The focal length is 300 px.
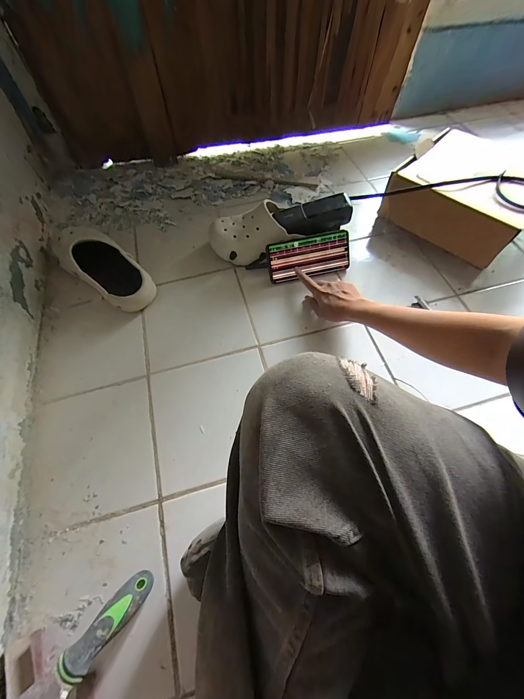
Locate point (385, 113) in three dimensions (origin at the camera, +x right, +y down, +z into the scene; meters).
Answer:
(0.384, -0.732, 0.915)

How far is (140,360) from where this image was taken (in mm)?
527

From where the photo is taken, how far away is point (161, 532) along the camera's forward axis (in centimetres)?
40.6

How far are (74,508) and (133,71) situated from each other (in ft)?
2.87

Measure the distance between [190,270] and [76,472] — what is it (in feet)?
1.38

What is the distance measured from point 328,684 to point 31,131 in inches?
42.99

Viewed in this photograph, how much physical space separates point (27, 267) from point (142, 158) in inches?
17.60

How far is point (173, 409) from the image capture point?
48.0 cm

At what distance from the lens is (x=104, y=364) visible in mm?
534

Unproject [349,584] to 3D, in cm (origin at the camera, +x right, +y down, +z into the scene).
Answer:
(6.7, 18.1, 22.7)

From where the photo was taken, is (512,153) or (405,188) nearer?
(405,188)

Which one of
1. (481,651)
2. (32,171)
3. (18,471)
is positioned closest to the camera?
(481,651)

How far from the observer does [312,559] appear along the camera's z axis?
0.22 meters

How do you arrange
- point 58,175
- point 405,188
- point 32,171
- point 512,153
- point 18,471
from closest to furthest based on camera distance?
point 18,471 < point 405,188 < point 32,171 < point 58,175 < point 512,153

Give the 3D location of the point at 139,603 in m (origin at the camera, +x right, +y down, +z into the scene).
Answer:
(-0.144, 0.297, 0.346)

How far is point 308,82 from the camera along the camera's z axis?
2.553 feet

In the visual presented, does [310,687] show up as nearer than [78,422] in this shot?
Yes

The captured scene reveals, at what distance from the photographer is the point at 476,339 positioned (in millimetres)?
318

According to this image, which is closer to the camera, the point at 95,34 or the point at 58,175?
the point at 95,34

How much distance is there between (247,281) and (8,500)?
0.51 metres

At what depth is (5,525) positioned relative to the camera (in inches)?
15.32

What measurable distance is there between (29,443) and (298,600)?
46.6 cm

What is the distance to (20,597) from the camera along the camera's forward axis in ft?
1.23
